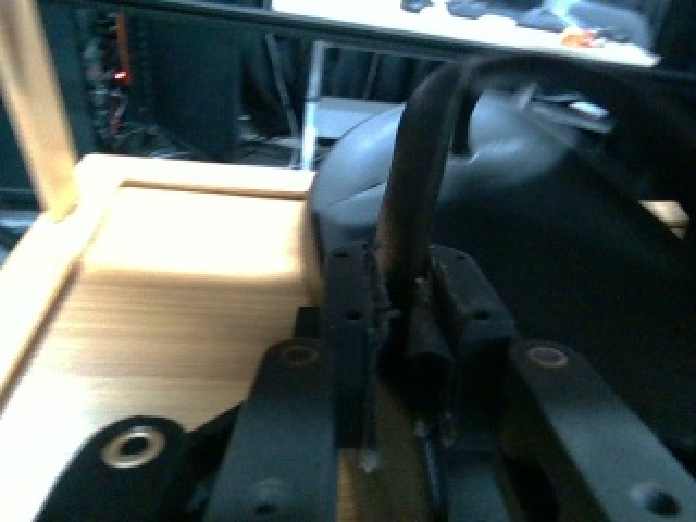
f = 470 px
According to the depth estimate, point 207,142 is 67in from the camera.
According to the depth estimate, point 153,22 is 63in from the camera.
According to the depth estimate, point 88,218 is 7in from the camera.
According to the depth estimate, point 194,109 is 66in from the camera.
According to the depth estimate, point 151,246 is 7in from the camera.
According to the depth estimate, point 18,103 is 6in from the camera.
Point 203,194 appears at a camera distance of 8in.
